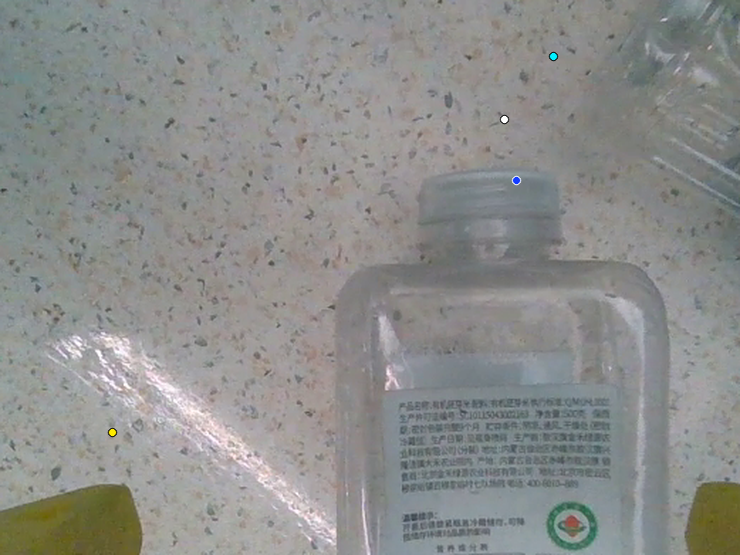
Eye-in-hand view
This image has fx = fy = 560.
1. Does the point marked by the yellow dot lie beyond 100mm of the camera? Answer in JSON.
{"answer": true}
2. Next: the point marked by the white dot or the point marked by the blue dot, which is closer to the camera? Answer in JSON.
{"answer": "point marked by the blue dot"}
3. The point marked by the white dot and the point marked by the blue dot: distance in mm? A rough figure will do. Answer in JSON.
{"answer_mm": 59}
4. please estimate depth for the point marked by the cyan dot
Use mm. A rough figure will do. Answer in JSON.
{"answer_mm": 186}
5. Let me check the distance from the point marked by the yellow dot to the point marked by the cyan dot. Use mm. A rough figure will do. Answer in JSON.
{"answer_mm": 201}
